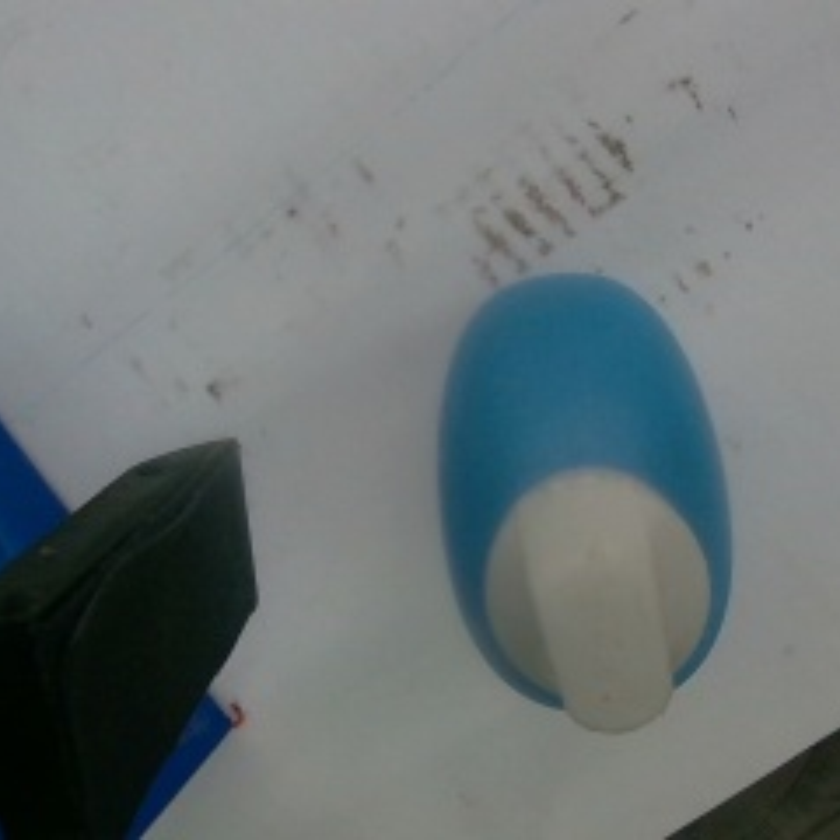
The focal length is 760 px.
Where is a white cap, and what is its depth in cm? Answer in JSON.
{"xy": [596, 568], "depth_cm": 10.5}
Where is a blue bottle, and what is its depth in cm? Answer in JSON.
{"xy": [582, 474], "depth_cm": 11.7}
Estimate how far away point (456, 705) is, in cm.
31.0
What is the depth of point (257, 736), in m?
0.315
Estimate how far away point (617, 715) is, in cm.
10.4
